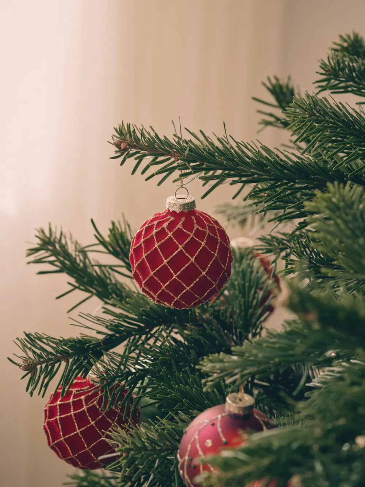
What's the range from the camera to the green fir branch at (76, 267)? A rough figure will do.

55 cm

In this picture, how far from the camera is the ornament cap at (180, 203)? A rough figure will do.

47 cm

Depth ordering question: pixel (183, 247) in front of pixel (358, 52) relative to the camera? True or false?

true

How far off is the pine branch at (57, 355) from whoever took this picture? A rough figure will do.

47 cm

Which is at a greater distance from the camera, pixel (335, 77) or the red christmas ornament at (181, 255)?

pixel (335, 77)

